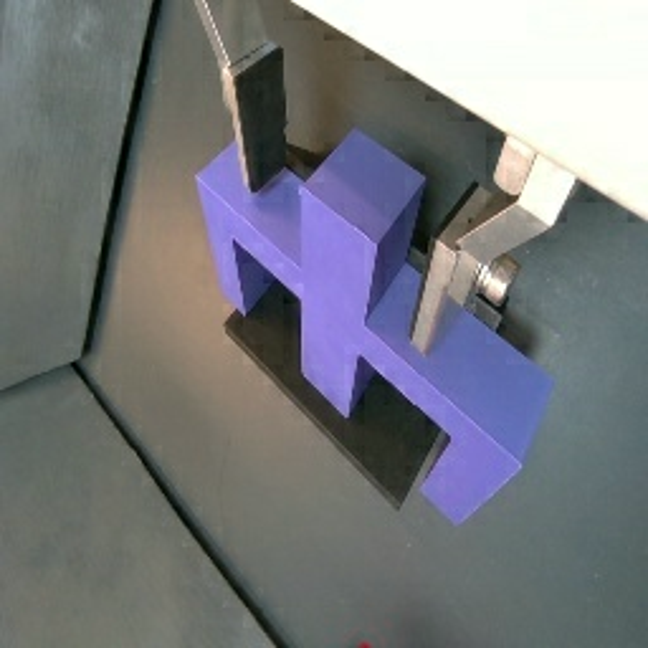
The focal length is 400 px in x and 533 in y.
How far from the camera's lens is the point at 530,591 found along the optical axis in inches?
7.87

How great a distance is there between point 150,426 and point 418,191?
0.278 metres

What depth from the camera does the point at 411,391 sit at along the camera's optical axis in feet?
0.483

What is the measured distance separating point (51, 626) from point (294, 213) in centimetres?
29.4

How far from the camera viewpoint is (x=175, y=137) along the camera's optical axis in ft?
0.908

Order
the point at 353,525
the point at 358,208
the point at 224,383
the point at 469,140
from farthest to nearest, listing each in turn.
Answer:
the point at 224,383 > the point at 353,525 > the point at 469,140 > the point at 358,208

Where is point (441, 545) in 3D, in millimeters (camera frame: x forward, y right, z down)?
(219, 70, 93)

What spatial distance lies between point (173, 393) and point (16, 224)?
151 millimetres

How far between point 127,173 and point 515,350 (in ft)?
0.942

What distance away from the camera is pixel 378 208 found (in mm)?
126

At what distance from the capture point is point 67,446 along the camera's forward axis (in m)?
0.333

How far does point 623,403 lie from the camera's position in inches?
6.78

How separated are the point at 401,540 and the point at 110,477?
0.239 m

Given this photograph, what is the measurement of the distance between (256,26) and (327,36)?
91mm

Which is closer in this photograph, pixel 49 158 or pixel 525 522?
pixel 525 522

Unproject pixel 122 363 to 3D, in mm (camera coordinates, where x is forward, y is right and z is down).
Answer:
(334, -165, 25)

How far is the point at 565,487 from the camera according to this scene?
187 mm

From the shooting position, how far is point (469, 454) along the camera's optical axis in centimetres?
14.3

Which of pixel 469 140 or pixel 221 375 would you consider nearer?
pixel 469 140

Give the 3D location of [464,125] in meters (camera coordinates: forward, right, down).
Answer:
(0.190, 0.071, -0.072)

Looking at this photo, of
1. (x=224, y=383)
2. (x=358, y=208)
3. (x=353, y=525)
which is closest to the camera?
(x=358, y=208)

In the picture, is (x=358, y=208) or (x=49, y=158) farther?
(x=49, y=158)

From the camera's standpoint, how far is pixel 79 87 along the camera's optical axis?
27.1 centimetres
